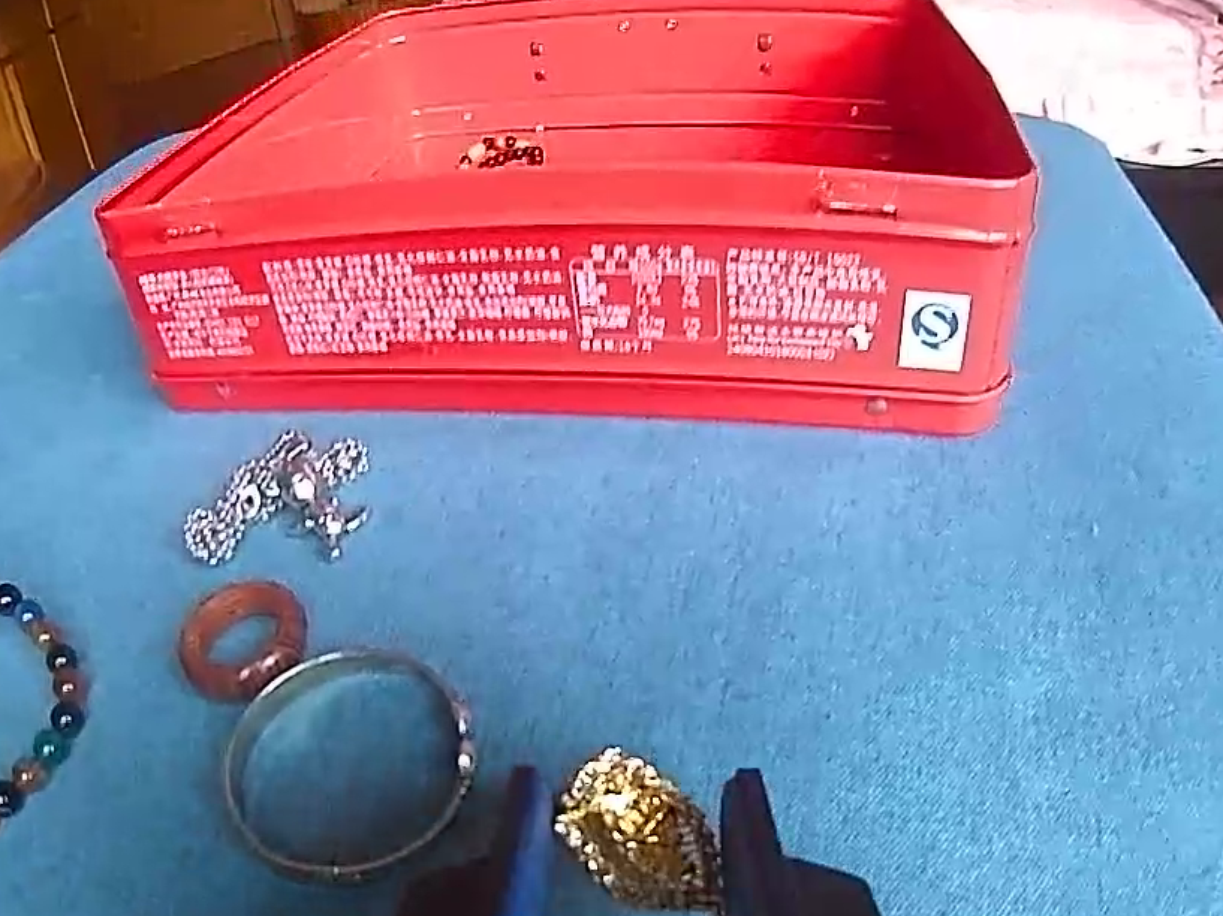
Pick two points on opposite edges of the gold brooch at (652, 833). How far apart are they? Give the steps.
Real span ≈ 1.7 cm
Opposite edges: (602, 884), (689, 797)
Span in pixels = √((689 − 602)² + (884 − 797)²) = 123 px
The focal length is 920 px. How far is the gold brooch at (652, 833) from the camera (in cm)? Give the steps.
Depth = focal length × real span ÷ span in pixels = 920 × 1.7 ÷ 123 = 12.7 cm
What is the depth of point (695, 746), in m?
0.16
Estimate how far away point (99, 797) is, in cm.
16.1
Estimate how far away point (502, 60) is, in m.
0.37
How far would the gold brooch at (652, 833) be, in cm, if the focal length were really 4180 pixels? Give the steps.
Depth = focal length × real span ÷ span in pixels = 4180 × 1.7 ÷ 123 = 57.8 cm
